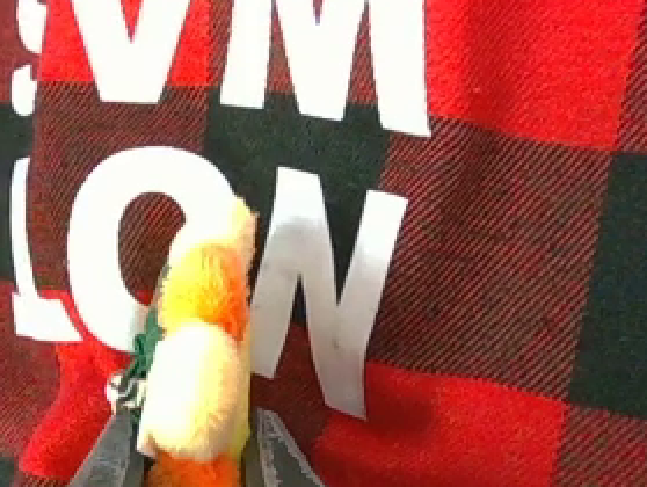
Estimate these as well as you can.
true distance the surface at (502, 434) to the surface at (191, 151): 0.071 metres
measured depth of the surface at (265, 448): 0.121 metres
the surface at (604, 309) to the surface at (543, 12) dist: 0.045 metres
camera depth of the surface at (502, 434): 0.136 metres
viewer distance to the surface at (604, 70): 0.140 metres
